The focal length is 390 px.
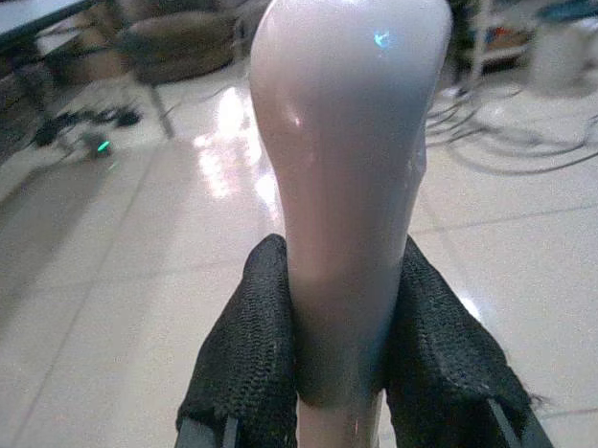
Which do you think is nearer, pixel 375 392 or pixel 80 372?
pixel 375 392

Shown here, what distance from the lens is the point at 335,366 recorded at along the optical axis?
0.231 ft

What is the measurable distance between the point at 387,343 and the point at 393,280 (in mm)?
13

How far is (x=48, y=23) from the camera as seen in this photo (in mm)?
1030

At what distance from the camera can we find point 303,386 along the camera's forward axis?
74 millimetres

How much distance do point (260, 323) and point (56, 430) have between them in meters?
1.00

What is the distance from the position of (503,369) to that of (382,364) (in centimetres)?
2.1

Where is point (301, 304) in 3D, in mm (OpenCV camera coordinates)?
(0, 14, 67)

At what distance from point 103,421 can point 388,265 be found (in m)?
0.95

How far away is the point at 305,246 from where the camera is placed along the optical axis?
61mm

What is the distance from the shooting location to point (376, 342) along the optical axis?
7.0cm

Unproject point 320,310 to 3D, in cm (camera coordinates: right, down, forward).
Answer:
(0.4, 1.4, 6.5)

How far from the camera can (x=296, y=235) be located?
0.06m

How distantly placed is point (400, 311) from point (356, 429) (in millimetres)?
32

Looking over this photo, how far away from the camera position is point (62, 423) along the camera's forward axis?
0.82m

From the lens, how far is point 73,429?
0.81 metres

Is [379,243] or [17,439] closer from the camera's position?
[379,243]

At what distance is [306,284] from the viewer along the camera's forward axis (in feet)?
0.21

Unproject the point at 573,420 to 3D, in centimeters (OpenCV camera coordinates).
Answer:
(48.3, 34.7, 68.3)

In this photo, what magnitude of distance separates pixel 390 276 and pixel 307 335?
18 mm
